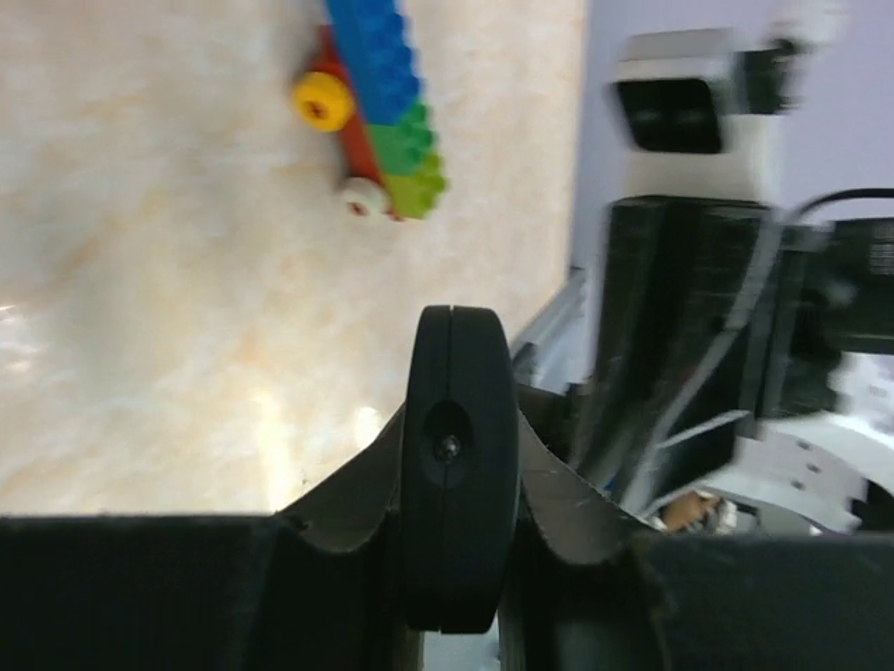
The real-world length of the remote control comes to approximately 4.4 cm.
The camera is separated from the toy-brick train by 30.4 cm.
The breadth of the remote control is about 1.5 cm.
